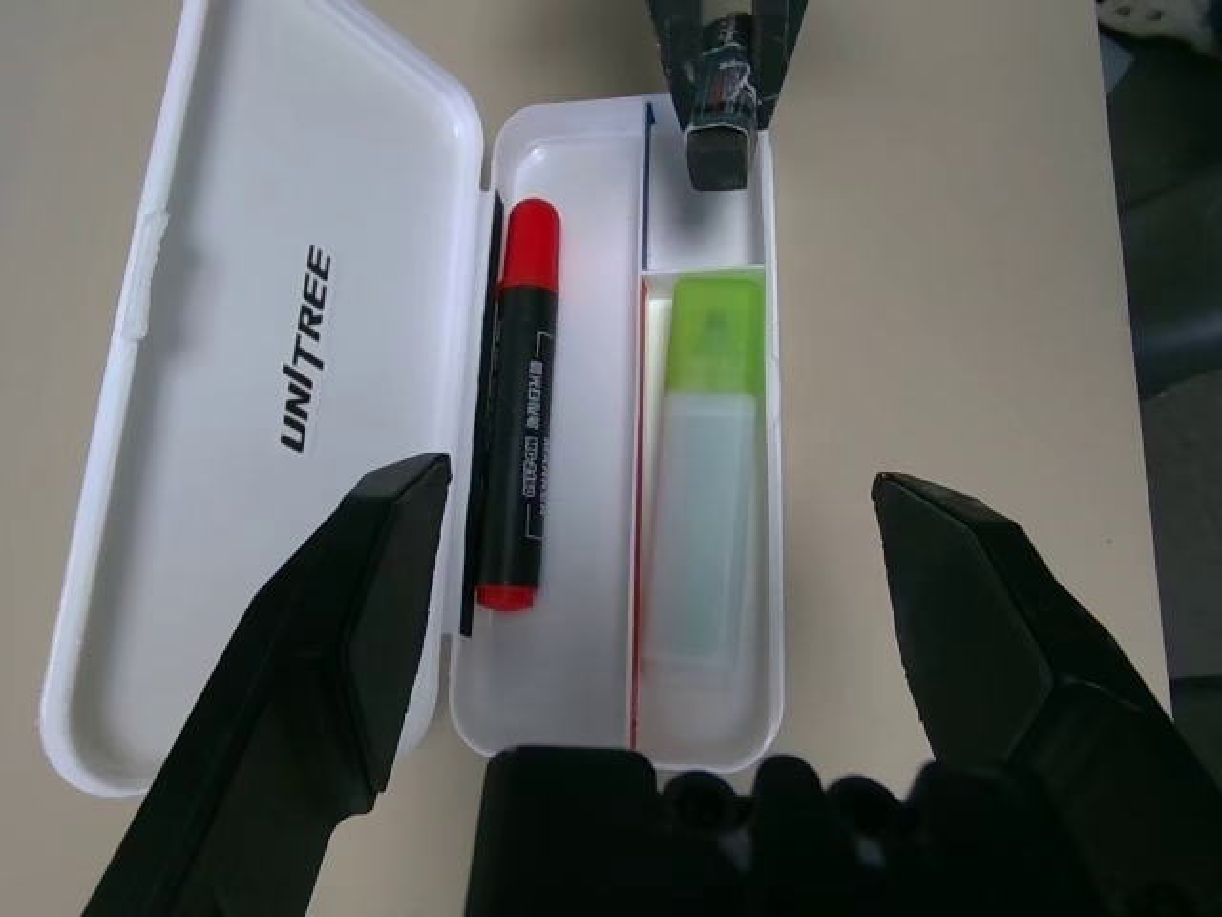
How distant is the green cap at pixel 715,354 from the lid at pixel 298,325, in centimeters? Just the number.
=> 10.9
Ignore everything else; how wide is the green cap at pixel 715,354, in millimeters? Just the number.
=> 26
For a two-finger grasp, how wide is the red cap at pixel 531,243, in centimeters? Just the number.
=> 1.6
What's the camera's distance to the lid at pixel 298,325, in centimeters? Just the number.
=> 18.7
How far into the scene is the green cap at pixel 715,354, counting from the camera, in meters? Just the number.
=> 0.209
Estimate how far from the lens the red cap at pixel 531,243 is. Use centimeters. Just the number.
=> 22.9
